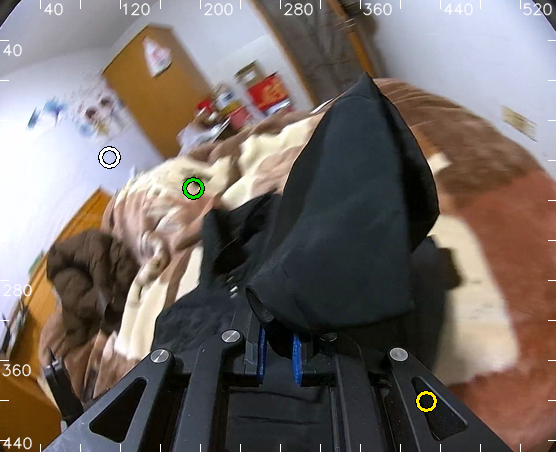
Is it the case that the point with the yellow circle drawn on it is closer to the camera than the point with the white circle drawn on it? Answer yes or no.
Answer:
yes
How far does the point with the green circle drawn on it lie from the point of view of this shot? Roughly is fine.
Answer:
About 83 centimeters.
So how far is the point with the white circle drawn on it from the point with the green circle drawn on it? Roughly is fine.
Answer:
They're about 158 centimeters apart.
